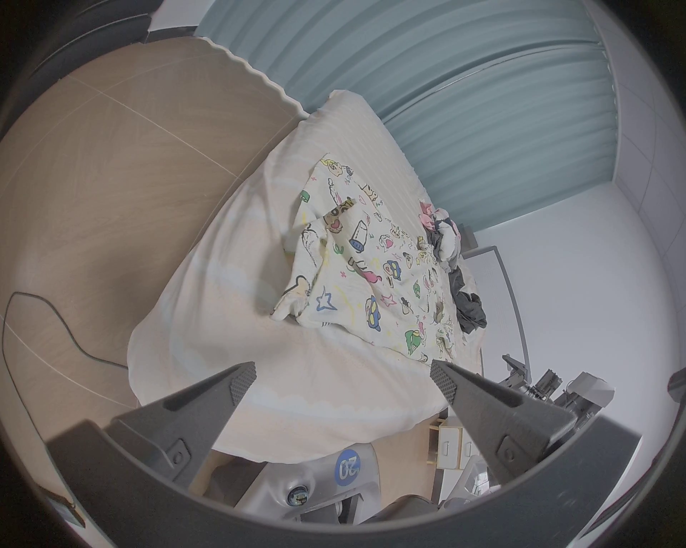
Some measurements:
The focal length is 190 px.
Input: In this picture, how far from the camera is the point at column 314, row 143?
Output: 31 cm
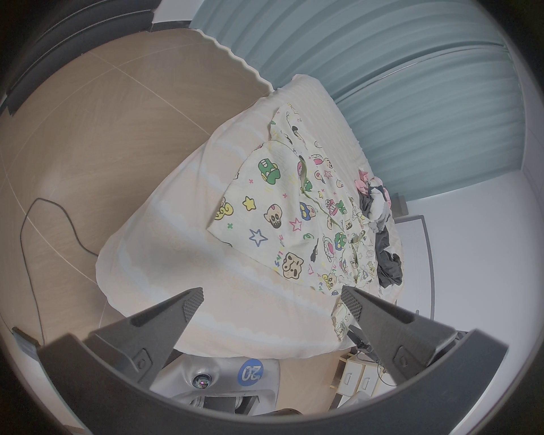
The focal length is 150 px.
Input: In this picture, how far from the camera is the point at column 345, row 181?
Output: 56 cm
